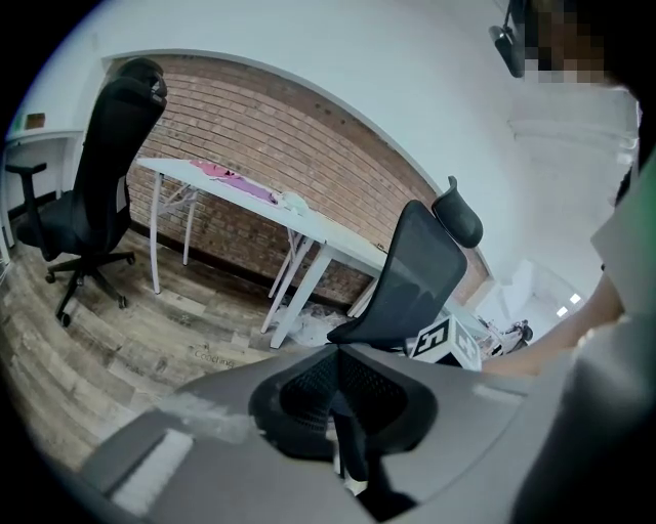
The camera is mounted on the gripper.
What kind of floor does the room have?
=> The floor has a wood-plank look in mixed grey and brown tones.
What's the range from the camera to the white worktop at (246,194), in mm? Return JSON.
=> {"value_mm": 490}
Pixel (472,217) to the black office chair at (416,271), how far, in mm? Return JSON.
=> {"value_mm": 364}
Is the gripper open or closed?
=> The gripper looks closed, with its two dark fingers meeting in the middle.
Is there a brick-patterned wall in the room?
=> Yes, part of the wall has a brick pattern.
